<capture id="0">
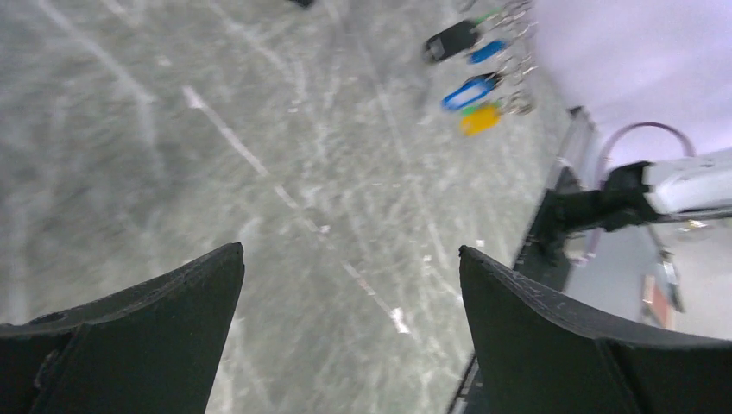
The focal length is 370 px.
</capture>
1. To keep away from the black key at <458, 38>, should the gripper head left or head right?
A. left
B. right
A
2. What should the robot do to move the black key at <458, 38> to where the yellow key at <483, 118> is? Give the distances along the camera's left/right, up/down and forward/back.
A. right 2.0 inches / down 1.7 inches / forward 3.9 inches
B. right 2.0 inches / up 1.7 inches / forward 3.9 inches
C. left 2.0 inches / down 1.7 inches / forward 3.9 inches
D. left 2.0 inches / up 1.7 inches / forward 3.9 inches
A
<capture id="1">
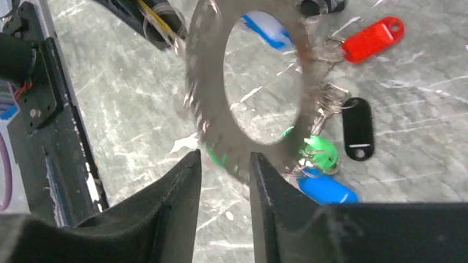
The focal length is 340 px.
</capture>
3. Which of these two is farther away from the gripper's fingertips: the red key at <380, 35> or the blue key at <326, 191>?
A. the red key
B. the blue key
A
